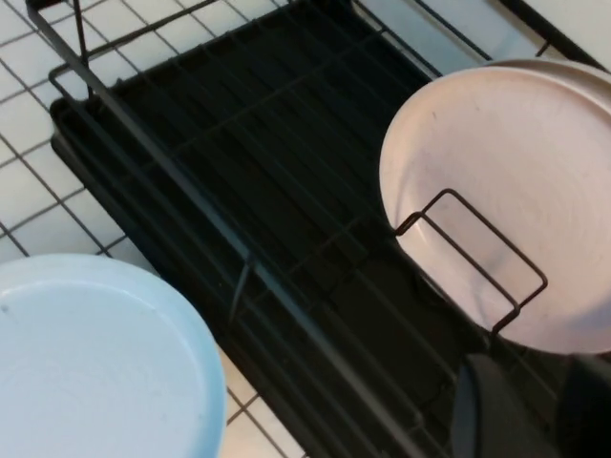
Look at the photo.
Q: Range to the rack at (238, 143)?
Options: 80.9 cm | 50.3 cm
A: 50.3 cm
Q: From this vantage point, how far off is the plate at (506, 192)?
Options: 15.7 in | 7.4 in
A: 15.7 in
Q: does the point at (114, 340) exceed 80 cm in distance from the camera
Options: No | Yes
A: No
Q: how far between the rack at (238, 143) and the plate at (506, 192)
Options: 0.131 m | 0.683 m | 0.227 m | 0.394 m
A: 0.227 m
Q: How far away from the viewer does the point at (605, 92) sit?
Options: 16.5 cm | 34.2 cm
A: 34.2 cm
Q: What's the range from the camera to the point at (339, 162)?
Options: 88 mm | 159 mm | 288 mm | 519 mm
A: 519 mm
